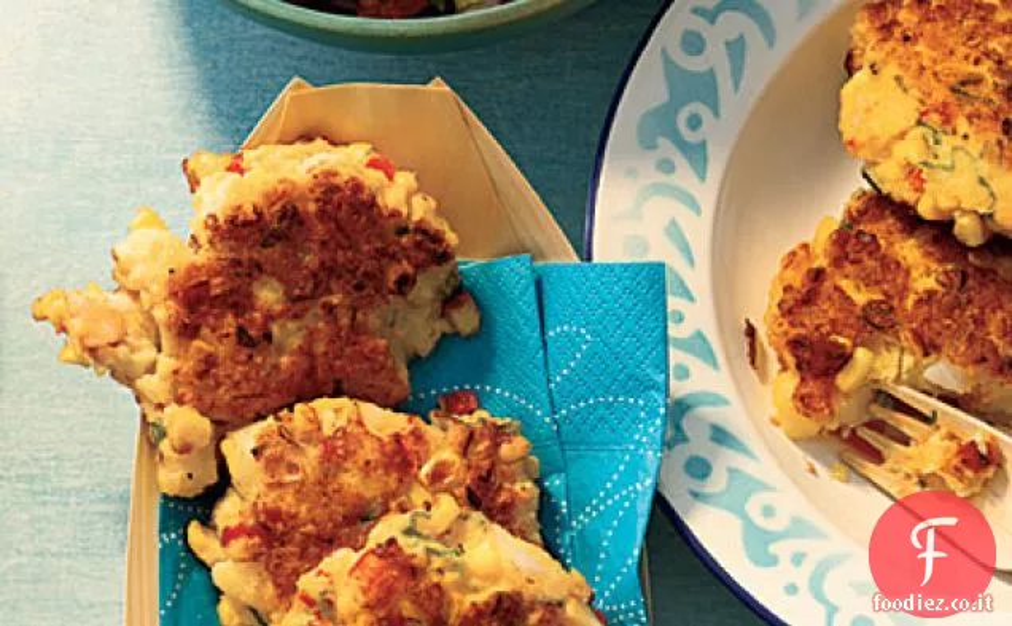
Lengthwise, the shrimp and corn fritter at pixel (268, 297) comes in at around 3.9 inches.
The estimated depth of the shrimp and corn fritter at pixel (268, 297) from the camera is 19.4 inches.
